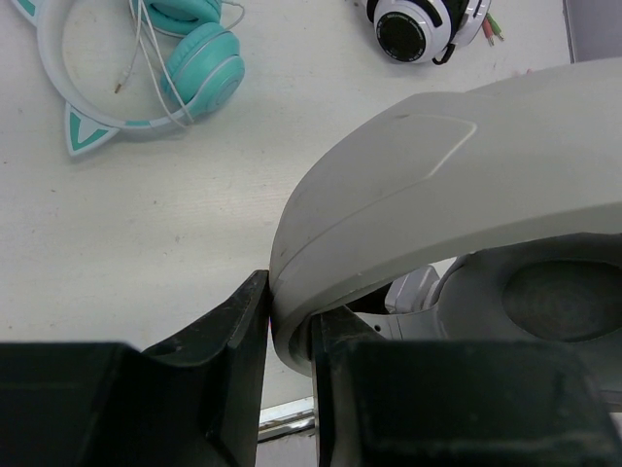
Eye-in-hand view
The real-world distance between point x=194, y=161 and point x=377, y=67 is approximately 270 mm.
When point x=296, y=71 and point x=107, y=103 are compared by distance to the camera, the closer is point x=107, y=103.
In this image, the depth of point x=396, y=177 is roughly 87 mm.
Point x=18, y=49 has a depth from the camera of 368 mm.
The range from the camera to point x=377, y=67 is 500 mm.
